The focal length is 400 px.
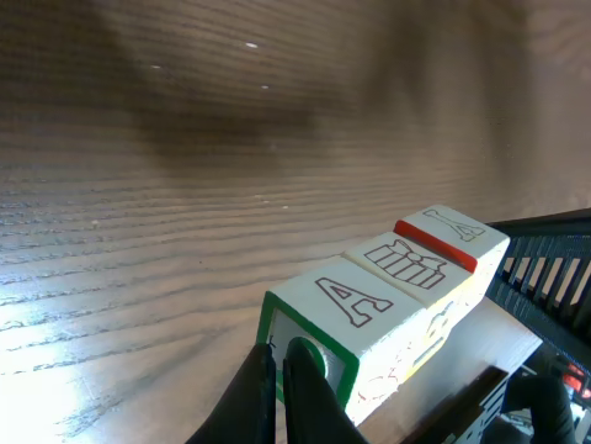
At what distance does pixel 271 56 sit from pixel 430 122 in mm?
152

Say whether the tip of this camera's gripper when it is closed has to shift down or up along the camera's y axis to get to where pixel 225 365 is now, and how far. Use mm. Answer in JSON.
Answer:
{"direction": "down", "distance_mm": 38}

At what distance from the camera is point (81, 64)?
0.406 feet

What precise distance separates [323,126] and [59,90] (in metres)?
0.124

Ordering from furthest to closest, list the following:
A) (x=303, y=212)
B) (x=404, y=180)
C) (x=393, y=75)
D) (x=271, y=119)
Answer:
(x=404, y=180) > (x=393, y=75) > (x=303, y=212) > (x=271, y=119)

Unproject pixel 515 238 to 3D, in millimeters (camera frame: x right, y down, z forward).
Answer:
(78, 6, 145)

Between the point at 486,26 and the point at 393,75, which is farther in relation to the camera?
the point at 486,26

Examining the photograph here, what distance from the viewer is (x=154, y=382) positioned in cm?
17.0

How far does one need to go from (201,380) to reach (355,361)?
0.423 ft

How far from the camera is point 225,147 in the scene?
169 millimetres

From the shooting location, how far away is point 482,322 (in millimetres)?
476

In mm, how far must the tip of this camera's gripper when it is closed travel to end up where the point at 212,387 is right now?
116

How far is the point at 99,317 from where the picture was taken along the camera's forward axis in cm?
14.6

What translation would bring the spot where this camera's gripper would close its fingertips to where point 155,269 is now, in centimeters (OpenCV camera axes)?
(-5.2, -1.5, 6.3)

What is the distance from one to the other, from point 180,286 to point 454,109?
0.245 metres

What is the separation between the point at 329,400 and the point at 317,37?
0.564 ft

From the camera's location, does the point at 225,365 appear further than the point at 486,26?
No

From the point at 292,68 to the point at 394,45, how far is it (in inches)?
3.33

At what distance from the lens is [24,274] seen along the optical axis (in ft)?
0.410

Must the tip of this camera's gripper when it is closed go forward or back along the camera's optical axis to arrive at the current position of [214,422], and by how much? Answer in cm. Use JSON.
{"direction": "back", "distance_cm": 3.6}

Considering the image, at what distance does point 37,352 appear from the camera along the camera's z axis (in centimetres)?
13.3

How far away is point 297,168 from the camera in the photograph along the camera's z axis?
202 mm

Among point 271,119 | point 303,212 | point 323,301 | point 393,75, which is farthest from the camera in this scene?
point 393,75

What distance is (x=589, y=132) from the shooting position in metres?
0.632

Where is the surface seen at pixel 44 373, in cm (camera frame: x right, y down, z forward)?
(-8.8, 5.3, 13.6)

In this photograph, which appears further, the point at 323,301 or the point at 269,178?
the point at 269,178

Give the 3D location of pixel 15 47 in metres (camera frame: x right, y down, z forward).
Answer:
(-0.080, -0.050, 0.111)
